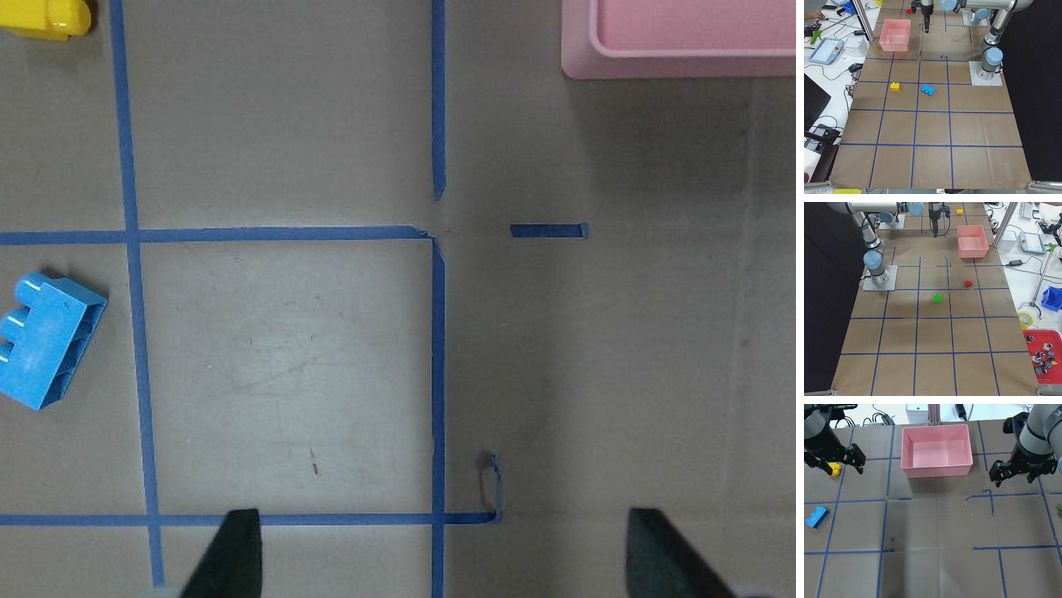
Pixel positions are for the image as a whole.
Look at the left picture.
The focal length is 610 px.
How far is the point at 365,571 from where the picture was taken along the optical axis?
1.773 ft

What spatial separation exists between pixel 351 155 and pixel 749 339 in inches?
13.84

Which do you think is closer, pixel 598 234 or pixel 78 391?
pixel 598 234

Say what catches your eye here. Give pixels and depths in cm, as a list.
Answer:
- blue block (41,341): 47.1 cm
- yellow block (36,11): 43.0 cm

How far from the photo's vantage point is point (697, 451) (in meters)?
0.51

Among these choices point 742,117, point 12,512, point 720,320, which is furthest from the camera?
point 12,512

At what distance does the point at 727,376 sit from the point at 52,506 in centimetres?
58.8

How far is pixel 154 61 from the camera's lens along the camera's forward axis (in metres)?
0.46

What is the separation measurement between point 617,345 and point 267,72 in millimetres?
348

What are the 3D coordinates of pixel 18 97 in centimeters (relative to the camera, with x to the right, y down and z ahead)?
(-28.9, -15.3, 46.5)

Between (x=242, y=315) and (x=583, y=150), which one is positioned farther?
(x=242, y=315)

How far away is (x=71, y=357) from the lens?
0.50 metres

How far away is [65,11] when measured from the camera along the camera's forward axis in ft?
1.42

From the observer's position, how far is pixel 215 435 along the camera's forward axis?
51.8 centimetres

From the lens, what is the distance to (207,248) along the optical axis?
0.48 meters

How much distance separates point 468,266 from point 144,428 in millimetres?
305

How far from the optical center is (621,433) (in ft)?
1.67

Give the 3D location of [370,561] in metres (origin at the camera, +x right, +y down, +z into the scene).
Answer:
(-0.025, 0.234, 0.538)
